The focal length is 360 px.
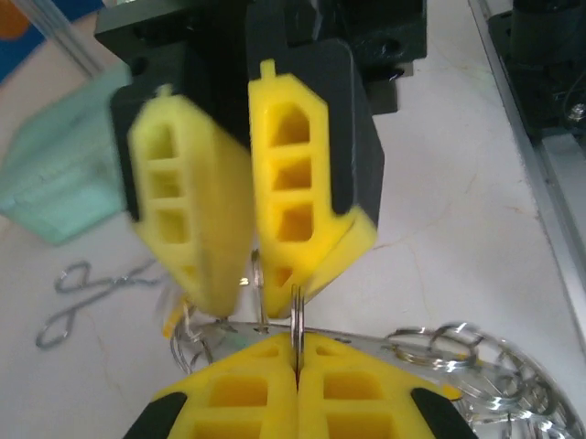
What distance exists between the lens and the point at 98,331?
36.5 centimetres

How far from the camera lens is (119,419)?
0.296 m

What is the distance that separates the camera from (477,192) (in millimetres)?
296

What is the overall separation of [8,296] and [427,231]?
20.30 inches

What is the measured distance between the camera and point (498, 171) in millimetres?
299

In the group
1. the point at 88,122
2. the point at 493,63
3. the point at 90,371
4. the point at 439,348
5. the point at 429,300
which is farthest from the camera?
the point at 88,122

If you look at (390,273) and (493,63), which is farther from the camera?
(493,63)

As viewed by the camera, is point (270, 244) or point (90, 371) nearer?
point (270, 244)

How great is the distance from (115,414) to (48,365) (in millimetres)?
118

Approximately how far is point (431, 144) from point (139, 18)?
30.2 cm

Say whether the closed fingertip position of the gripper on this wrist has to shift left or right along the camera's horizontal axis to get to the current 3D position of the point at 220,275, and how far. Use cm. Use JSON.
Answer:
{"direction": "left", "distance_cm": 2.3}

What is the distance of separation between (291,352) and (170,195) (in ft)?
0.183

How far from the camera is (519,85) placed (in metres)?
0.333

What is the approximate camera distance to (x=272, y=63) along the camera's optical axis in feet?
0.277

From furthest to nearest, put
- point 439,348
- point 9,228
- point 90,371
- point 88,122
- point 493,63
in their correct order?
1. point 9,228
2. point 88,122
3. point 493,63
4. point 90,371
5. point 439,348

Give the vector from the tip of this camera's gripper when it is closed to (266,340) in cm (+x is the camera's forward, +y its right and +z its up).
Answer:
(-0.9, -0.8, 0.6)

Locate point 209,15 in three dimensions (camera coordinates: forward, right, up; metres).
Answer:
(0.096, -0.023, 0.055)

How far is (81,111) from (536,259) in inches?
22.33

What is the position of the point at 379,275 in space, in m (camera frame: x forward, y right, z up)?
(0.285, 0.068, -0.045)

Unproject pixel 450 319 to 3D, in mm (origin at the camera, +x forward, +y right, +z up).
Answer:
(246, 108, -69)

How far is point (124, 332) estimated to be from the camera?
35.1 cm

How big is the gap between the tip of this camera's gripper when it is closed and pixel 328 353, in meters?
0.015

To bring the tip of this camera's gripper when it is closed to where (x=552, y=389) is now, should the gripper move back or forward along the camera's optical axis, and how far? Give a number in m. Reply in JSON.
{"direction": "forward", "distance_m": 0.108}

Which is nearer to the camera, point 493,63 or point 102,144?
point 493,63

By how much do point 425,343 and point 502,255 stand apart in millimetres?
86

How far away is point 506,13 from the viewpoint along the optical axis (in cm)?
40.5

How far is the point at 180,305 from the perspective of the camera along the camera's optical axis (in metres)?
0.341
